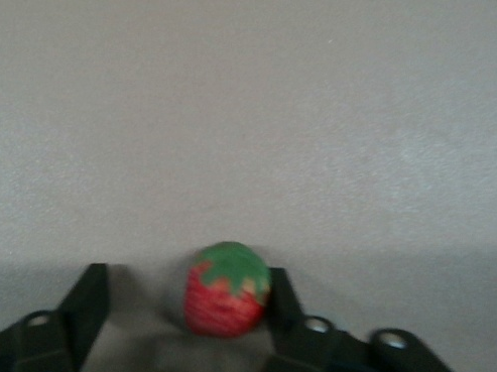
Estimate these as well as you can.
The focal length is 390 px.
Find the offset of the strawberry from the fingertip point, expressed in the gripper frame.
1) right: 0.7 inches / up: 0.8 inches / back: 1.2 inches 2) right: 0.7 inches / down: 0.8 inches / back: 1.2 inches
Answer: 1)
